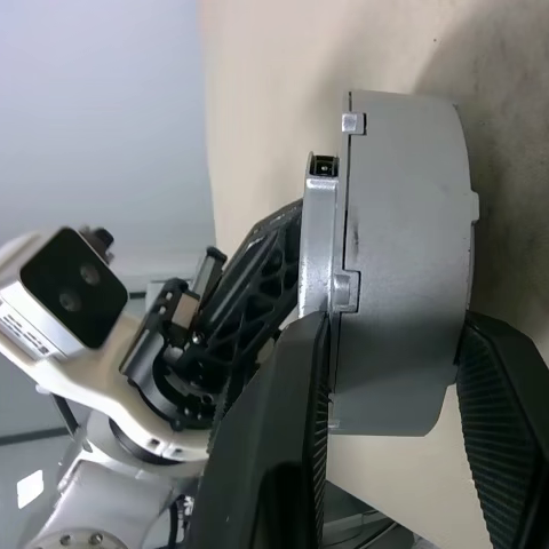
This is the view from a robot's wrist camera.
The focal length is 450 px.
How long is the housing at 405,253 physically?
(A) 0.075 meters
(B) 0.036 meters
A
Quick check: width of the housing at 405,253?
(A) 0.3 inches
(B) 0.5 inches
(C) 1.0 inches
C
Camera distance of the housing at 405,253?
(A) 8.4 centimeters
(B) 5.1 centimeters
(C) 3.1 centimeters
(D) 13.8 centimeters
A
